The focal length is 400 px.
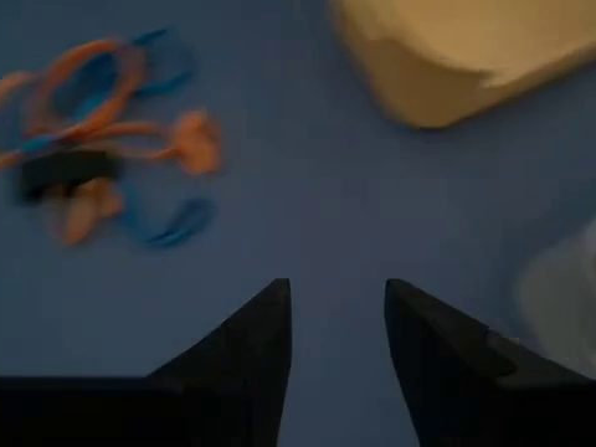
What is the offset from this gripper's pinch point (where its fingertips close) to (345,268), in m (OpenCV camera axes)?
(0.014, 0.006, 0.115)

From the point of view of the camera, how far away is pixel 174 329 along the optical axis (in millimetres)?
214

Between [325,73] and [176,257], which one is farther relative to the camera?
[325,73]

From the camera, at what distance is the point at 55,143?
0.797ft

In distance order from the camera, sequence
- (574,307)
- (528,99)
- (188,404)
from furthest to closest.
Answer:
1. (528,99)
2. (574,307)
3. (188,404)

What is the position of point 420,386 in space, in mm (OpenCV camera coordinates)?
(25, 33, 81)

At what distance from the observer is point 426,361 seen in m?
0.078

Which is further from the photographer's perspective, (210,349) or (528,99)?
(528,99)

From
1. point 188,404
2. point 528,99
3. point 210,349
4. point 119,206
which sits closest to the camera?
point 188,404

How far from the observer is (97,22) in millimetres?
274

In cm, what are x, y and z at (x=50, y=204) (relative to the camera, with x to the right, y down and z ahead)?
(-14.4, -1.1, 23.5)

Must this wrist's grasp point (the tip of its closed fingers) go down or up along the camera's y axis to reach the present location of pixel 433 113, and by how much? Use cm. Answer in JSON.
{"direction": "up", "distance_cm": 8.1}

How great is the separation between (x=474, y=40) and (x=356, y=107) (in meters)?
0.095

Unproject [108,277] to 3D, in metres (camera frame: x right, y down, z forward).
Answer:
(-0.104, 0.030, 0.223)

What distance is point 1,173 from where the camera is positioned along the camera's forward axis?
241mm

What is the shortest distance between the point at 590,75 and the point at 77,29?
1.129 ft

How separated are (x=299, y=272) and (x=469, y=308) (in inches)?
3.73

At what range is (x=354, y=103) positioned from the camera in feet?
0.838

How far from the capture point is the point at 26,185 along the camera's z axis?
0.230 meters

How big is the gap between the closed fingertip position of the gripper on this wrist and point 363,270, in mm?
118

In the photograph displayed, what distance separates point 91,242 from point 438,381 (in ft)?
0.695

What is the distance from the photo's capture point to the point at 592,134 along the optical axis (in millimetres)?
249

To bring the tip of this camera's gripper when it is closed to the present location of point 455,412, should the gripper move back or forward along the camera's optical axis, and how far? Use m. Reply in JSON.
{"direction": "back", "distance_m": 0.042}

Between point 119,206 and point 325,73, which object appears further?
point 325,73

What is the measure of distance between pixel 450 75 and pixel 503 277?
4.51 inches

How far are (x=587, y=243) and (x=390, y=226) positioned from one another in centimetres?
11.1

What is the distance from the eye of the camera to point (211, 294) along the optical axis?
8.66 inches
